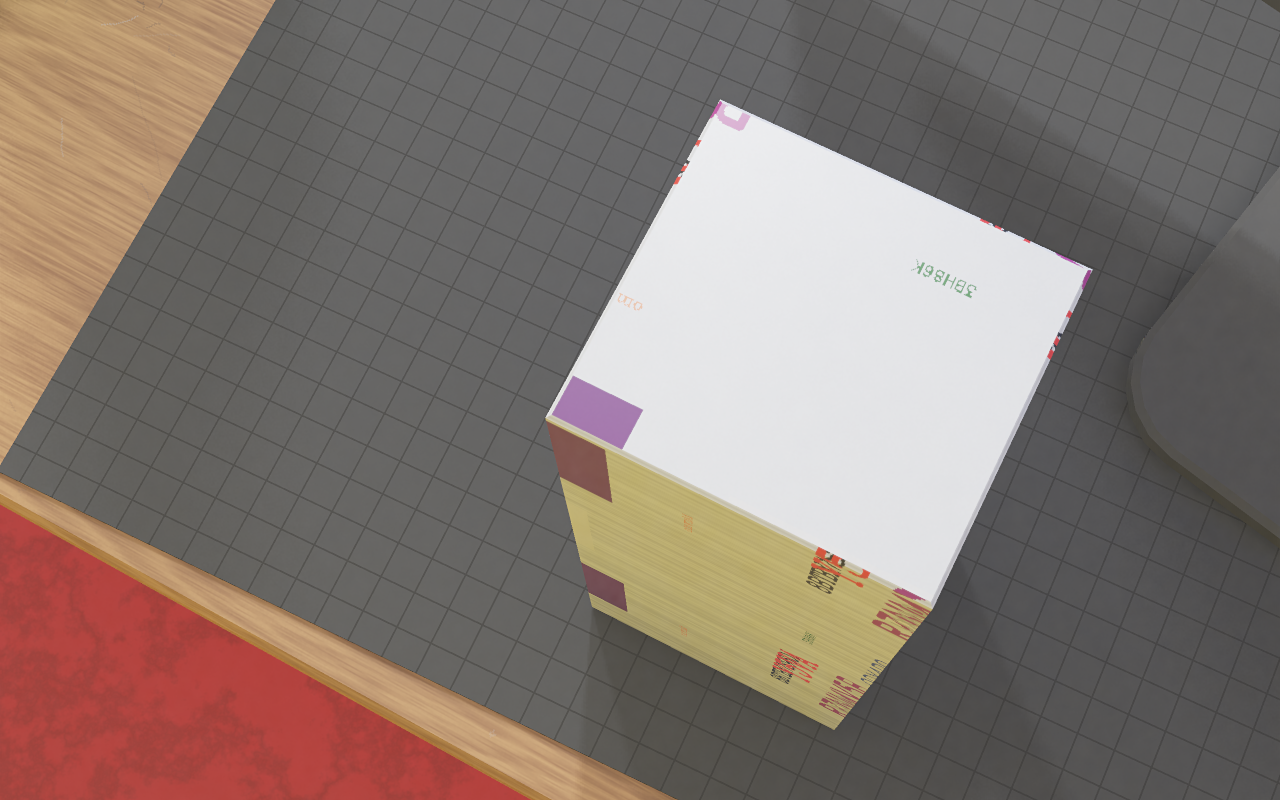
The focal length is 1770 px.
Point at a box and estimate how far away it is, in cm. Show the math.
Position in the image: (798, 410)
Opposite edges: (596, 326), (979, 507)
Span in the image = √((979 - 596)² + (507 - 326)²) = 424 px
Actual span ≈ 7.3 cm
Distance = focal length × actual span / span in the image = 1770 × 7.3 / 424 = 30.5 cm
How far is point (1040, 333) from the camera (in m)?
0.308
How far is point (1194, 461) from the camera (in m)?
0.485
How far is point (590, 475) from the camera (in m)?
0.331
